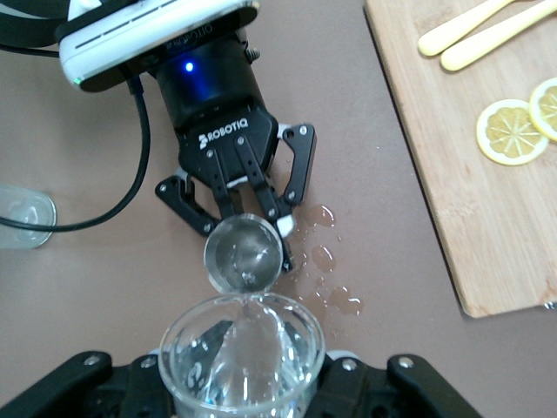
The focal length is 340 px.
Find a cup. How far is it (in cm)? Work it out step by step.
Pixel: (242, 356)
Opposite edges: (159, 355), (324, 355)
Size in pixels = 324 - 159 = 165 px
Real size ≈ 5.5 cm
Distance = focal length · real size / size in pixels = 340 · 5.5 / 165 = 11.3 cm
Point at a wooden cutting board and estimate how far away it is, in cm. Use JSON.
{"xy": [493, 211], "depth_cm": 29.2}
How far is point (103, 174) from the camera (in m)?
0.397
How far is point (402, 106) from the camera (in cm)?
31.8
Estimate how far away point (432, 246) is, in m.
0.316
